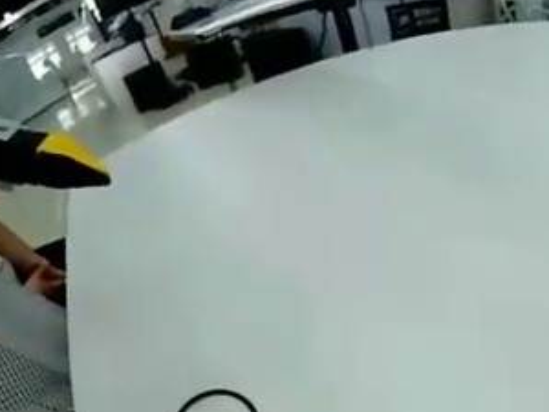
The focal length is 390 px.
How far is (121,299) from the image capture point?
0.755 ft

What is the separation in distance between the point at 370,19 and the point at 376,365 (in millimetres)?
2030

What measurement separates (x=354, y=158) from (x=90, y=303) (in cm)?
22.3

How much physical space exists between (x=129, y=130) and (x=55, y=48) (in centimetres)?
246.3

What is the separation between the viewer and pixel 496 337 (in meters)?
0.14

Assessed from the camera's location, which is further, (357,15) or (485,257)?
(357,15)

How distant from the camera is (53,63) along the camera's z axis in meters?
4.28

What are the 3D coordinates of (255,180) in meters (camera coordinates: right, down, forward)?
(-0.015, -0.021, 0.309)

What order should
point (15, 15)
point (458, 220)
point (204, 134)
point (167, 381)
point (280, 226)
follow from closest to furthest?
point (167, 381) < point (458, 220) < point (280, 226) < point (204, 134) < point (15, 15)

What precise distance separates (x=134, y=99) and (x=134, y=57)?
0.41 metres

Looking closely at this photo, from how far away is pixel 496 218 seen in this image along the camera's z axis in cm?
20.7

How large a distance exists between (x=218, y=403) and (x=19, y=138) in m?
0.18

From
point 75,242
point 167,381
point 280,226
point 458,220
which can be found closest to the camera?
point 167,381

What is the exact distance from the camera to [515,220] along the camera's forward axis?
0.20 metres

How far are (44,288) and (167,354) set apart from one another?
589 millimetres

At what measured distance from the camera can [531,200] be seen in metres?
0.21

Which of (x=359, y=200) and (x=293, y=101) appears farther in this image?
(x=293, y=101)

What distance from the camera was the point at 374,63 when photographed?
0.52m

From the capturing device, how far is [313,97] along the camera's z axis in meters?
0.44

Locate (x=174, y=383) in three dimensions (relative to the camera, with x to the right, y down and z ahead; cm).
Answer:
(-4.8, 8.4, 16.7)

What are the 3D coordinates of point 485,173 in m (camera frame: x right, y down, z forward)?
(0.149, -0.030, 0.247)

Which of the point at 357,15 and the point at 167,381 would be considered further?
the point at 357,15

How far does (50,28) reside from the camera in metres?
4.13
